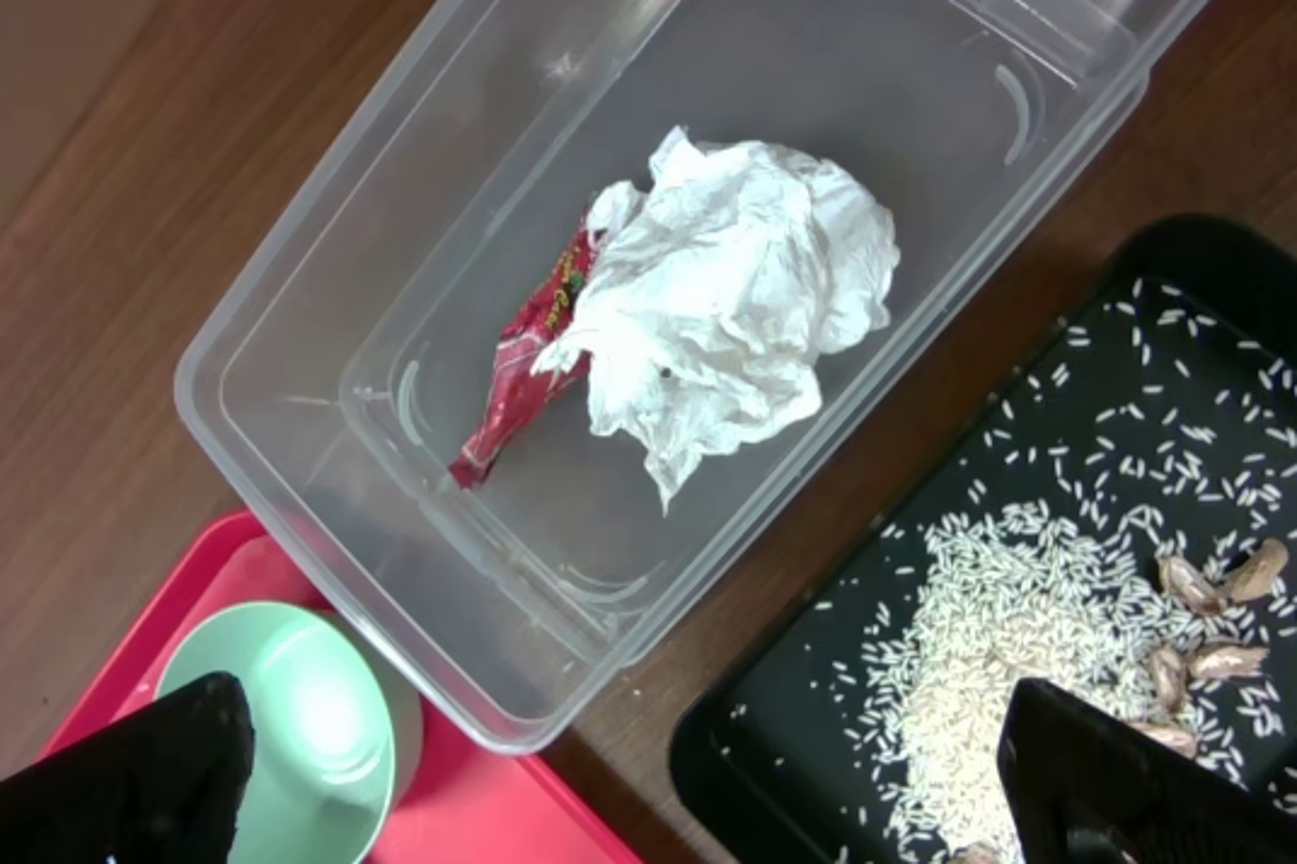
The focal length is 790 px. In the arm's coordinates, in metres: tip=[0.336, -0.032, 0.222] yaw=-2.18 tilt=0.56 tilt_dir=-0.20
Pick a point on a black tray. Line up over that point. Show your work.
Black tray: at (773, 790)
Going straight down, the gripper lands at: (767, 558)
Error right in the image ≈ 0.002 m
Error up in the image ≈ -0.092 m
Image right, in the arm's axes = (cos(yaw), sin(yaw)) = (cos(-2.18), sin(-2.18)) = (-0.572, -0.820)
Image up, in the arm's axes = (-sin(yaw), cos(yaw)) = (0.820, -0.572)
Move = error right * image right + error up * image up = 0.002 * (-0.572, -0.820) + (-0.092) * (0.820, -0.572) = (-0.077, 0.051) m
Goal = tip + move = (0.336, -0.032) + (-0.077, 0.051) = (0.259, 0.019) m
Length of the move = sqrt((-0.077)^2 + 0.051^2) = 0.092 m
Lined up before moving (within 0.02 m)? 0.092 >= 0.02, so no
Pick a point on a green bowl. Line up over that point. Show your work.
Green bowl: at (323, 778)
Going straight down, the gripper lands at: (767, 558)
Error right in the image ≈ -0.194 m
Error up in the image ≈ -0.101 m
Image right, in the arm's axes = (cos(yaw), sin(yaw)) = (cos(-2.18), sin(-2.18)) = (-0.572, -0.820)
Image up, in the arm's axes = (-sin(yaw), cos(yaw)) = (0.820, -0.572)
Move = error right * image right + error up * image up = -0.194 * (-0.572, -0.820) + (-0.101) * (0.820, -0.572) = (0.028, 0.217) m
Goal = tip + move = (0.336, -0.032) + (0.028, 0.217) = (0.364, 0.185) m
Length of the move = sqrt(0.028^2 + 0.217^2) = 0.219 m
Lined up before moving (within 0.02 m)? 0.219 >= 0.02, so no
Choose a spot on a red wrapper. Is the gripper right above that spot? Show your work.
Red wrapper: at (526, 390)
Going straight down, the gripper lands at: (767, 558)
Error right in the image ≈ -0.096 m
Error up in the image ≈ 0.068 m
Image right, in the arm's axes = (cos(yaw), sin(yaw)) = (cos(-2.18), sin(-2.18)) = (-0.572, -0.820)
Image up, in the arm's axes = (-sin(yaw), cos(yaw)) = (0.820, -0.572)
Move = error right * image right + error up * image up = -0.096 * (-0.572, -0.820) + 0.068 * (0.820, -0.572) = (0.111, 0.040) m
Goal = tip + move = (0.336, -0.032) + (0.111, 0.040) = (0.447, 0.008) m
Length of the move = sqrt(0.111^2 + 0.040^2) = 0.118 m
Lined up (within 0.02 m)? 0.118 >= 0.02, so no
